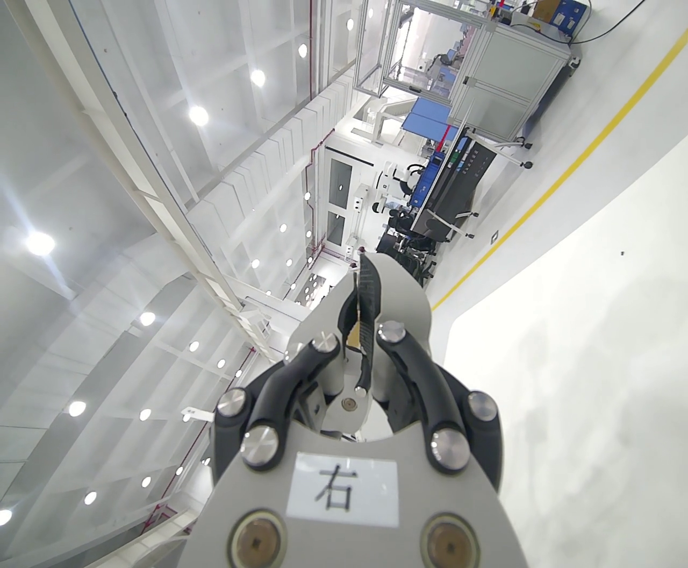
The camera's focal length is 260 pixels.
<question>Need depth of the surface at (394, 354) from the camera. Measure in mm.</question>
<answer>94mm, roughly.</answer>
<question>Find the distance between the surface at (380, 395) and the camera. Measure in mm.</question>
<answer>It's about 111mm away.</answer>
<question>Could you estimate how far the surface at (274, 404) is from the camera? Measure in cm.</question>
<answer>Maybe 8.0cm.</answer>
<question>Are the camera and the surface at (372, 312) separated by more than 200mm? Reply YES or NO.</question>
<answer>NO</answer>
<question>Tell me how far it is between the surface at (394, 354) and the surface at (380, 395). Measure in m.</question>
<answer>About 0.029m apart.</answer>
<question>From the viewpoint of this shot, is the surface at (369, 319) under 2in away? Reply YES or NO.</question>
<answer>NO</answer>
